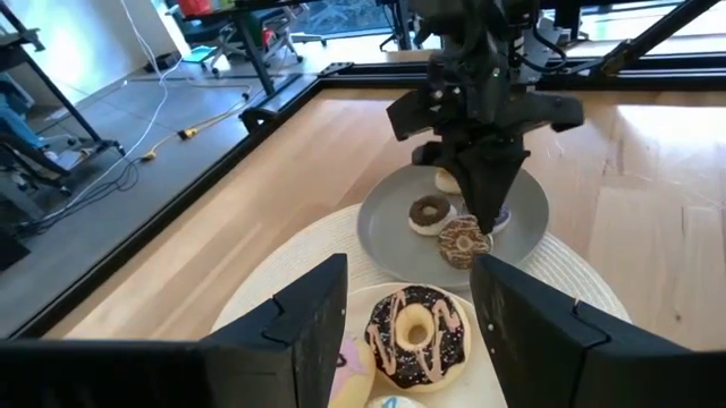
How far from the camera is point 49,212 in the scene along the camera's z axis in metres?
2.854

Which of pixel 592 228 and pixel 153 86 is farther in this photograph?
pixel 153 86

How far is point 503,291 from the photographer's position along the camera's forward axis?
0.264 feet

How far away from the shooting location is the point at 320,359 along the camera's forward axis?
0.075 m

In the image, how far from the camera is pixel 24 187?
2.977m

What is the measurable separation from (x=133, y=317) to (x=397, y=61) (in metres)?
0.659

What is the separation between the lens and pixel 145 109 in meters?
4.154

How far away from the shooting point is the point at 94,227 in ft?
8.351

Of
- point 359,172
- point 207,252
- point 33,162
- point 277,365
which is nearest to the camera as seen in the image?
point 277,365

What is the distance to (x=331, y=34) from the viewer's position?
429.1 cm

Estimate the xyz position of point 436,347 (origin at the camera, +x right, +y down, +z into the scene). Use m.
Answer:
(0.050, 0.100, 0.261)

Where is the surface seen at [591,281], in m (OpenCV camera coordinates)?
(0.190, 0.062, 0.307)

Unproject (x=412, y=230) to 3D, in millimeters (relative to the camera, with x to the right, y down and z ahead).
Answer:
(50, 25, 402)

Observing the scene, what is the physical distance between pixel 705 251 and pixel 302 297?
1.233 feet

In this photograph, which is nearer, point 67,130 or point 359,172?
point 359,172

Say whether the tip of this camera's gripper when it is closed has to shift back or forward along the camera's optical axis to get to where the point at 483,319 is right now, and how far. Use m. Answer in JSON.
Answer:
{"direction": "back", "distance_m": 0.024}

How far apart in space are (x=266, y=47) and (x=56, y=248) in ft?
10.443

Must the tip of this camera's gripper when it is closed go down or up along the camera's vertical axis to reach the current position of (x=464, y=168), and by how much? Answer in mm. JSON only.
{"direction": "up", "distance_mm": 56}

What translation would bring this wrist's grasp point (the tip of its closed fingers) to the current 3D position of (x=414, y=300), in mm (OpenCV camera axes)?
(29, 55, 184)

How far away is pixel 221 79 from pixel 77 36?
5.698 ft

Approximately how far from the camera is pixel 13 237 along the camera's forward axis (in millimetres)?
2459

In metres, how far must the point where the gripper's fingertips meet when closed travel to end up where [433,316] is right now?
0.185

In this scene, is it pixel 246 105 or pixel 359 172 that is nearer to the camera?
pixel 359 172

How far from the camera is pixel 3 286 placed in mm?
2280

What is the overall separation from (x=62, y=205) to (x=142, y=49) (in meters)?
2.987

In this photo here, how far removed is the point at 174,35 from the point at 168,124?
7.039 ft

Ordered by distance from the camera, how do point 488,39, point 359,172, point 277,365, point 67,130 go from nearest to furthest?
point 277,365, point 488,39, point 359,172, point 67,130
